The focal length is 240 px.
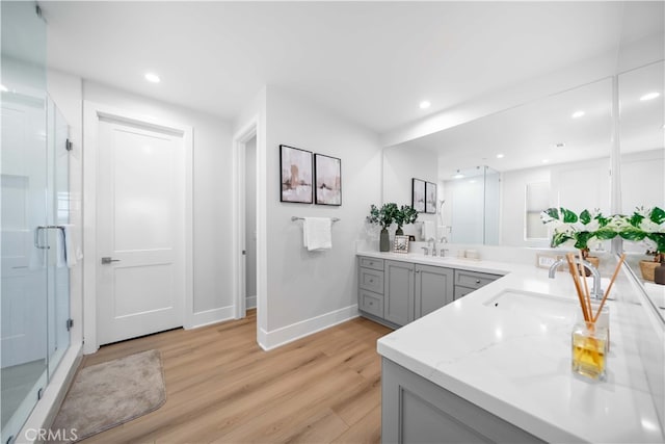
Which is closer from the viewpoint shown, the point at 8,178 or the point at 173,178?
the point at 8,178

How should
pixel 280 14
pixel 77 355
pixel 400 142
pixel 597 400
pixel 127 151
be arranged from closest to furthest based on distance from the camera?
pixel 597 400 < pixel 280 14 < pixel 77 355 < pixel 127 151 < pixel 400 142

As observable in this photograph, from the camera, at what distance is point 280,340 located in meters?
2.34

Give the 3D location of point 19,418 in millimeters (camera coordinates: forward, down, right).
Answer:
(1234, 1004, -1602)

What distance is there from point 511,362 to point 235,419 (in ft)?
5.25

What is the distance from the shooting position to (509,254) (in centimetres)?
229

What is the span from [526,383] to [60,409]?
2506 mm

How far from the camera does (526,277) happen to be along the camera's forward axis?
1671 millimetres

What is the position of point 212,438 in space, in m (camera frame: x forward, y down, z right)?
(1.35, 1.21, -0.67)

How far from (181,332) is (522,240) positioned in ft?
11.8

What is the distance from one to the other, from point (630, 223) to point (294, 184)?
2254 millimetres

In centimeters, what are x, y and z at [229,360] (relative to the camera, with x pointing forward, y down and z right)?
(211, 121, -90)

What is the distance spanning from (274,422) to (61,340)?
183 centimetres

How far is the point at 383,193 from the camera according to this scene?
336 cm

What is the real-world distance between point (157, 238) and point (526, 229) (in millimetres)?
3715

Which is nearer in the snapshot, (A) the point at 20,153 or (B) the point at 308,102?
(A) the point at 20,153

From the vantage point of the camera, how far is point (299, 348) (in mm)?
2279

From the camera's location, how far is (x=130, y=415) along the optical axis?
1501 millimetres

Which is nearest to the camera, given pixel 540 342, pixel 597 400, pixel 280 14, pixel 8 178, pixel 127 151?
pixel 597 400

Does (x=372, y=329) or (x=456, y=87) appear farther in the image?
(x=372, y=329)

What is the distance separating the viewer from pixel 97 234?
7.54ft

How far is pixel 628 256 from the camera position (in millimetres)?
1045

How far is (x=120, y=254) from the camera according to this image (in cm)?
244
